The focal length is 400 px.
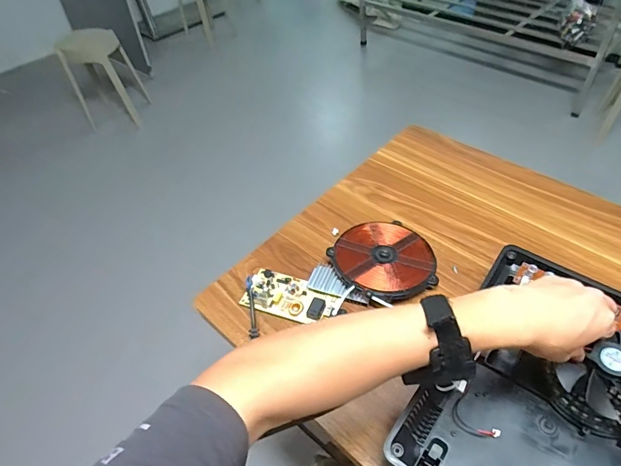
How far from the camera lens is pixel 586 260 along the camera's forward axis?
1.901 ft

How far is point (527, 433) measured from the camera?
428mm

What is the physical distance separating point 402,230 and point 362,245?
0.081 m

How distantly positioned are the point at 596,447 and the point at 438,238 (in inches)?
13.51

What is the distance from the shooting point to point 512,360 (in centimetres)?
48.0

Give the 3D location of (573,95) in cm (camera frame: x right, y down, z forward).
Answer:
(147.6, -76.7, 211.1)

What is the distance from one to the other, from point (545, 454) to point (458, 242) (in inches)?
12.70

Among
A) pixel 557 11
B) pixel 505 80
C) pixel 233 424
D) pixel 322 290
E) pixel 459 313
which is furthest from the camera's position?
pixel 505 80

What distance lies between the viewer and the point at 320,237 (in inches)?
27.51

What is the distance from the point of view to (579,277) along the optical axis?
0.549 metres

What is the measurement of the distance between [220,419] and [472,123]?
271.5cm

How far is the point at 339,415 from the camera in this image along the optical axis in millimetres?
489

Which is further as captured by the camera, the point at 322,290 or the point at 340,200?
the point at 340,200

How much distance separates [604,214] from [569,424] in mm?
375

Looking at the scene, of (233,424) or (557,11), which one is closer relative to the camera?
(233,424)

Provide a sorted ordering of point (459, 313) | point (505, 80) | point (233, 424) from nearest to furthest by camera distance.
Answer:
1. point (233, 424)
2. point (459, 313)
3. point (505, 80)

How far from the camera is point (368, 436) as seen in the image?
46.7cm

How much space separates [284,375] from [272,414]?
0.106ft

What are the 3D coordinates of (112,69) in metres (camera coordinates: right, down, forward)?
(-1.019, -0.851, 2.175)

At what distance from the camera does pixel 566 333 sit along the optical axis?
0.331 m

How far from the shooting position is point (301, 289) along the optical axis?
61.4cm

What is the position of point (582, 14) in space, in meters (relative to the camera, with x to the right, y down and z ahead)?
(1.437, -1.151, 1.983)

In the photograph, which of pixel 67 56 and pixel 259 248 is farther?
pixel 67 56
